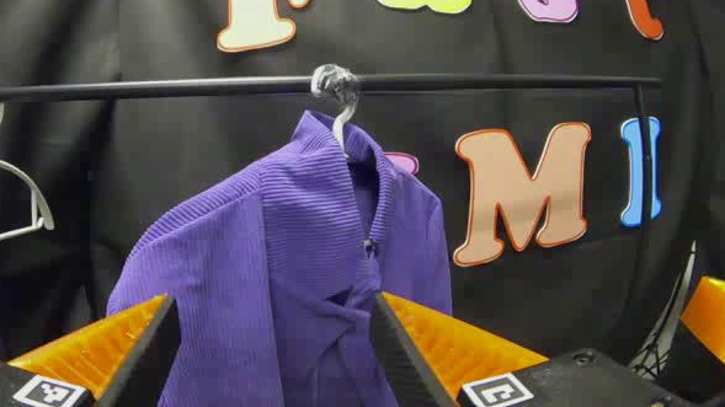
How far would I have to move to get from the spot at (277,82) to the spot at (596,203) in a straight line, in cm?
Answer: Roughly 75.8 centimetres.
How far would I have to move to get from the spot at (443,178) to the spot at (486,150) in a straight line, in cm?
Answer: Roughly 9.8 centimetres.
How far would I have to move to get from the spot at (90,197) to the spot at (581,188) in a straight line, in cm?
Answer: Roughly 97.2 centimetres.
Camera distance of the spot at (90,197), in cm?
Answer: Roughly 59.9 centimetres.
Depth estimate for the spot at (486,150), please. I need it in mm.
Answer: Roughly 689 millimetres.
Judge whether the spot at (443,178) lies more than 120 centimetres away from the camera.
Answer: No.
